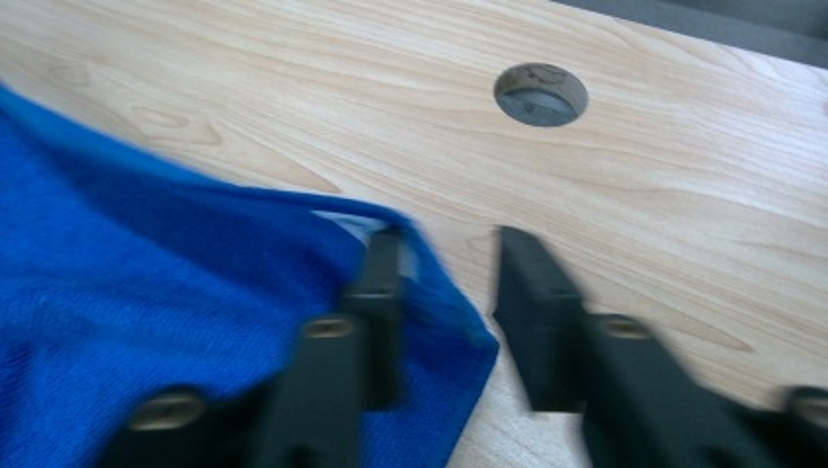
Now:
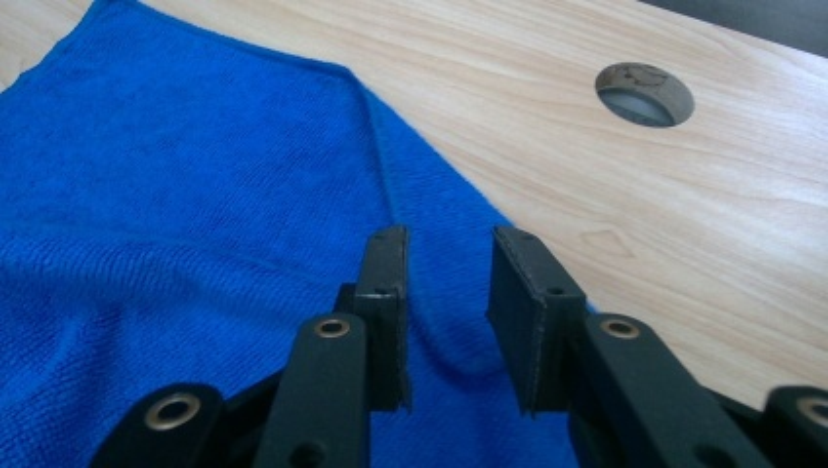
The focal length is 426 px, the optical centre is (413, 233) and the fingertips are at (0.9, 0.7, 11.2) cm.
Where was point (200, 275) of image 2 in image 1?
[91, 314]
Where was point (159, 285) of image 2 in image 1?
[56, 325]
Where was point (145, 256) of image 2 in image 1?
[38, 301]
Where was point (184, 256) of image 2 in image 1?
[75, 297]
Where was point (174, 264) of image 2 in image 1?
[66, 305]
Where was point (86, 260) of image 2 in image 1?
out of view
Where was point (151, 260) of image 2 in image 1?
[44, 303]
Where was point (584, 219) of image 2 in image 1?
[471, 224]
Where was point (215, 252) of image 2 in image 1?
[106, 291]
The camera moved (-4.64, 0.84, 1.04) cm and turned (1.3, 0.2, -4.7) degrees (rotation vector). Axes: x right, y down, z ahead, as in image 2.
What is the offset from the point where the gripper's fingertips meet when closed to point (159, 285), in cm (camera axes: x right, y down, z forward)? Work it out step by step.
Same point in image 1: (56, 325)
Lens distortion: small
With the camera's turn undone = (56, 325) rotated by (-1.3, -0.2, 4.7) degrees = (45, 306)
Shift in x = 45 − 159 = -114 px
Pixels from centre = 45 − 413 = -368 px
Depth = (focal length × move right − pixels from centre × move ahead) ÷ shift = (426 × (-4.64) − (-368) × 1.04) ÷ (-114) = (-1976.64 − (-382.72)) ÷ (-114) = -1593.92 ÷ (-114) = 14.0 cm
Right of the camera = (x − centre x) × depth ÷ focal length = (159 − 413) × 14.0 ÷ 426 = -8.3 cm
Down from the camera = (y − centre y) × depth ÷ focal length = (285 − 233) × 14.0 ÷ 426 = 1.7 cm
Offset = (right, down, depth) − fingertips = (-8.3, 1.7, 14.0) − (0.9, 0.7, 11.2) = (-9.2, 1.0, 2.8) cm
Between the fingers? no
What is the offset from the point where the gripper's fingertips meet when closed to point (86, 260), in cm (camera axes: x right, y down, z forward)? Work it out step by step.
Same point in image 1: out of view, so can't triangulate
Depth by eye ≈ 14.7 cm
Right of the camera = (x − centre x) × depth ÷ focal length = (86 − 413) × 14.7 ÷ 426 = -11.3 cm
Down from the camera = (y − centre y) × depth ÷ focal length = (260 − 233) × 14.7 ÷ 426 = 0.9 cm
Offset = (right, down, depth) − fingertips = (-11.3, 0.9, 14.7) − (0.9, 0.7, 11.2) = (-12.2, 0.2, 3.5) cm
Between the fingers? no
